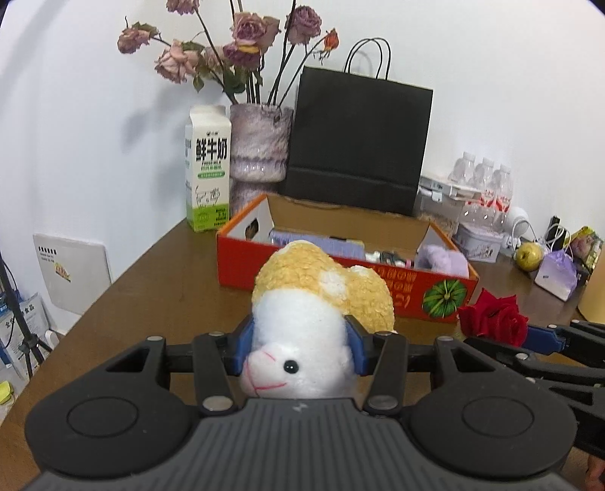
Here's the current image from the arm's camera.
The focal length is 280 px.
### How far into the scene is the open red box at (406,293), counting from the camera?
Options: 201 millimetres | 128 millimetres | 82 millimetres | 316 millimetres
316 millimetres

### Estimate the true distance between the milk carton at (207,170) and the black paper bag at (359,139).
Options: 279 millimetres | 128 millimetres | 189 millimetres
279 millimetres

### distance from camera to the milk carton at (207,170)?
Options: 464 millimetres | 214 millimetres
464 millimetres

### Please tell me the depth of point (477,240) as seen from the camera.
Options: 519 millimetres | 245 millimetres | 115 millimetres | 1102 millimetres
519 millimetres

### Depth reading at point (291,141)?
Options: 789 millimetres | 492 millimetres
492 millimetres

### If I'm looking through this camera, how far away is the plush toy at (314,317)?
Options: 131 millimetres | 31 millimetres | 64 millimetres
131 millimetres

